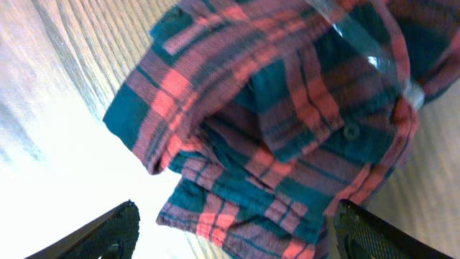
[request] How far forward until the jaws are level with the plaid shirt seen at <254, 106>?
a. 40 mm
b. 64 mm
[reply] b.
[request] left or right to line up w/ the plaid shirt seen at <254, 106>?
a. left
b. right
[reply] b.
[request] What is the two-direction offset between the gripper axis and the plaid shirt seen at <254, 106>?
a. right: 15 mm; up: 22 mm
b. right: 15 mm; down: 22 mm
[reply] a.
